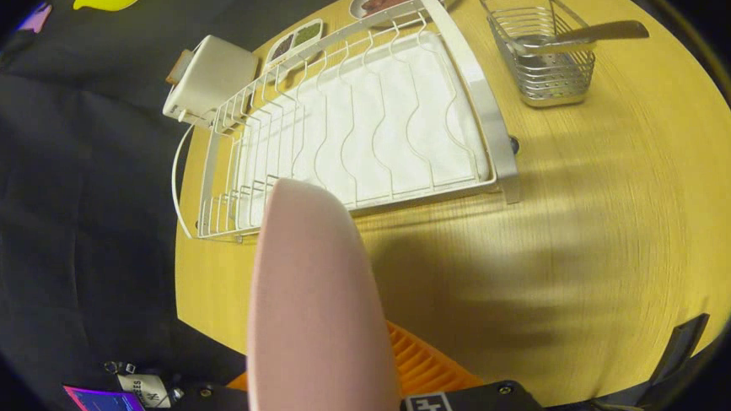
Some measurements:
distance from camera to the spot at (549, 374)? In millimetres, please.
148 millimetres.
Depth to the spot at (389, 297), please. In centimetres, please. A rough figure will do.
25 centimetres.
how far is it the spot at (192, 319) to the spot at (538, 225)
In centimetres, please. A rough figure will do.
69 centimetres.
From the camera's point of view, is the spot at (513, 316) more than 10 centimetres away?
Yep.
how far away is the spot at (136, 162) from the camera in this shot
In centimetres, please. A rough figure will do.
74 centimetres.
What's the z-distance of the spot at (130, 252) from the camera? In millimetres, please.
697 millimetres.
